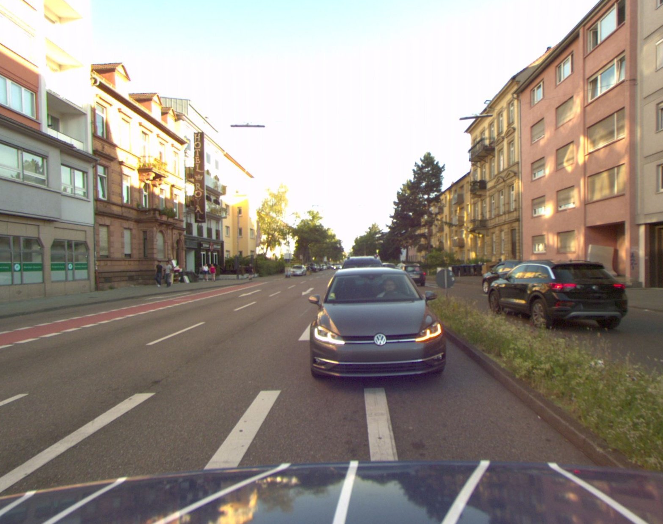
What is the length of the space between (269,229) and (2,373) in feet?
171

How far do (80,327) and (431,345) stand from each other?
1119 cm

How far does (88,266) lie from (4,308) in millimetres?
7346

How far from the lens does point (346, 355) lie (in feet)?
14.8

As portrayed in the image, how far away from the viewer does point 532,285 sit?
29.6 ft

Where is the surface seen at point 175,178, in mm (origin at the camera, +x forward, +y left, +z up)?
(35526, 13806, 7354)

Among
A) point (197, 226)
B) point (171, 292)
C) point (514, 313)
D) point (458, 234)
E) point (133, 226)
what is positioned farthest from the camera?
point (458, 234)

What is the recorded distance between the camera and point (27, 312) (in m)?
15.5

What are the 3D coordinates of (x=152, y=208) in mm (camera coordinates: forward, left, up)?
(29248, 13027, 3854)

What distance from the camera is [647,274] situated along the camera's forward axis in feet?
58.6

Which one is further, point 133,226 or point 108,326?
point 133,226

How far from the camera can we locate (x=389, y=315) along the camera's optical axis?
208 inches

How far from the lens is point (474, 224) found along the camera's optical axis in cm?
4059

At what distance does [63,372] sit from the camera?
6757 millimetres

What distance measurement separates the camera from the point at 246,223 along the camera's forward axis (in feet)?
172

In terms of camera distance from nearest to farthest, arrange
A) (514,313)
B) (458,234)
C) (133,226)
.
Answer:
(514,313)
(133,226)
(458,234)

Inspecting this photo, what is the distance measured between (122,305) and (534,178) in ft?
95.7

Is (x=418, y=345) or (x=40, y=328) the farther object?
(x=40, y=328)

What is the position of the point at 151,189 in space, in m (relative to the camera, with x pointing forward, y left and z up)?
(31.38, 14.00, 5.63)

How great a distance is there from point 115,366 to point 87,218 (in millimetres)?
20110

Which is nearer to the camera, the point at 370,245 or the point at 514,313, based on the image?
the point at 514,313

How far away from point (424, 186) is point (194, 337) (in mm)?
41428

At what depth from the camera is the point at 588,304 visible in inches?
279
